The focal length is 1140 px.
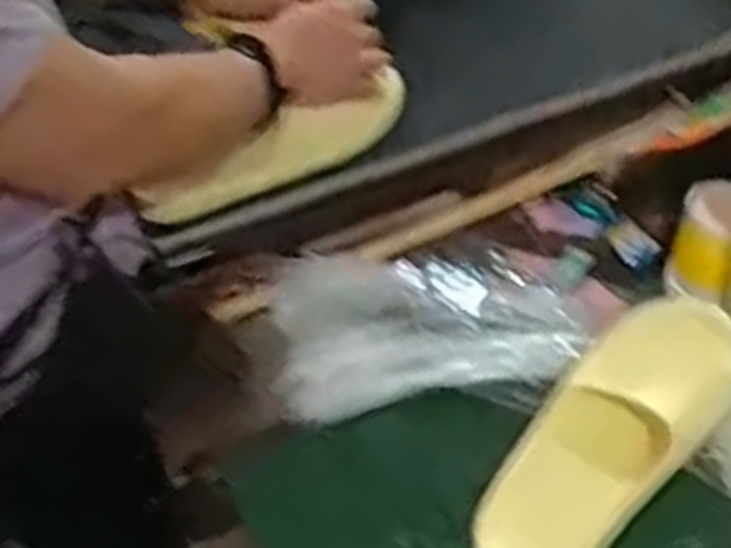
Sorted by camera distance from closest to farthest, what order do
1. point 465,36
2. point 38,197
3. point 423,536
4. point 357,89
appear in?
point 38,197 → point 423,536 → point 357,89 → point 465,36

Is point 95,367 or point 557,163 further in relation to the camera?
point 557,163

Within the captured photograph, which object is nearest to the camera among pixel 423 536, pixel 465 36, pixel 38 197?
pixel 38 197

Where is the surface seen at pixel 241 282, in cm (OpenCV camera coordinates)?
(-10.3, 0.7, 95.6)

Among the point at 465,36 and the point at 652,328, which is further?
the point at 465,36

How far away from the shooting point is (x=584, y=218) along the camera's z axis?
3.337 feet

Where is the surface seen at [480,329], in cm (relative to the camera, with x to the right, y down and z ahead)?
(9.2, 4.5, 90.6)

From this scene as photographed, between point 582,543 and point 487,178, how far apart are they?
0.346m

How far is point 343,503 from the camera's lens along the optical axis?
0.828m

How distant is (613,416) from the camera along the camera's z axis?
0.793m

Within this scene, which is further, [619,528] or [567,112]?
[567,112]

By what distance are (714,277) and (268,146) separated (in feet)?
1.224

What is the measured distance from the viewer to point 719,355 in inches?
32.48

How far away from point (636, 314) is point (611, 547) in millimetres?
187

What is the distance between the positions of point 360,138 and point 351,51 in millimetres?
84

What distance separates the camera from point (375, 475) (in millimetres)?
836

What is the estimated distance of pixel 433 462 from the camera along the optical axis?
84.4cm

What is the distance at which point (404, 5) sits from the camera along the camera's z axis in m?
1.219

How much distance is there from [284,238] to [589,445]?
12.45 inches

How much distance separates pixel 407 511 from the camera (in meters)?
0.823

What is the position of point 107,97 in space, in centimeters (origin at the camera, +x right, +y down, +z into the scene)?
(-14.8, -10.2, 67.1)

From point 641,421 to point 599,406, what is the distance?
0.032 m

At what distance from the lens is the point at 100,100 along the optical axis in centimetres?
66.7
